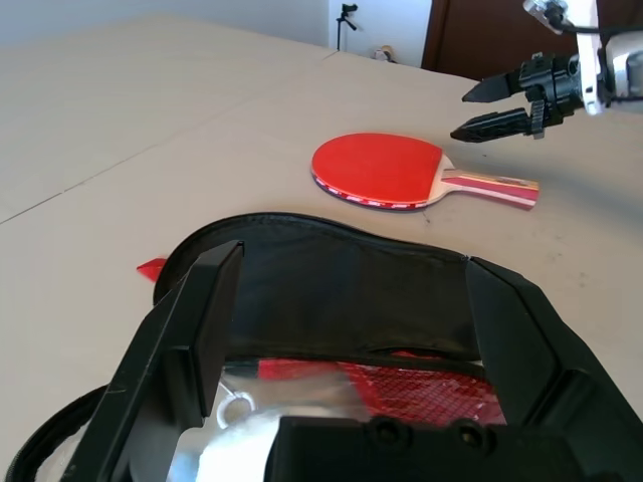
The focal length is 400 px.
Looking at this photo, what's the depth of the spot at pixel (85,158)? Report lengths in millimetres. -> I'd say 493 millimetres.
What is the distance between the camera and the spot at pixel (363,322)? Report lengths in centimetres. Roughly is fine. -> Looks like 30 centimetres.
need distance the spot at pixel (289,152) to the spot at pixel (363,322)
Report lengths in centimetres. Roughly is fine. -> roughly 27 centimetres
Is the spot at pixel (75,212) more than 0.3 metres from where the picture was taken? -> Yep.
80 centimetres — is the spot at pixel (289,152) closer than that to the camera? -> Yep.
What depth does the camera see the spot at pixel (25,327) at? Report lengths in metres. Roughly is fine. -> 0.31 metres or so.
